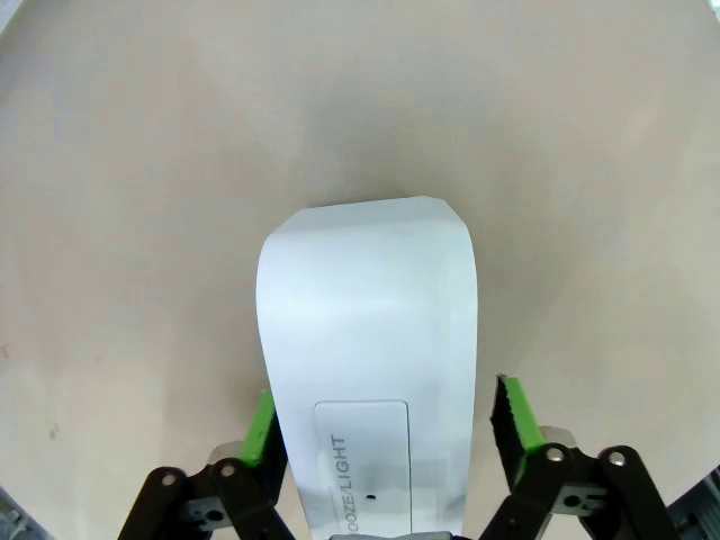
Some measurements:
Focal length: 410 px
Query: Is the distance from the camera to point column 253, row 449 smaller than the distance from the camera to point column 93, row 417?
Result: Yes
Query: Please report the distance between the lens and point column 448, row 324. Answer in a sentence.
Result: Point column 448, row 324 sits 8.6 centimetres from the camera.
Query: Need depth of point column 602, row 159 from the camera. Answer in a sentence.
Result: The distance from the camera to point column 602, row 159 comes out to 13.8 centimetres.
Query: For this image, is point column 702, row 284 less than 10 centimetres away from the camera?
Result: No
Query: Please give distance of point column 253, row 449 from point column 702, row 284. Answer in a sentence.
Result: The vector from point column 253, row 449 to point column 702, row 284 has a length of 21.4 centimetres.
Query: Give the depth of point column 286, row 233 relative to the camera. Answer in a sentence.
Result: In camera coordinates, point column 286, row 233 has a depth of 9.6 centimetres.
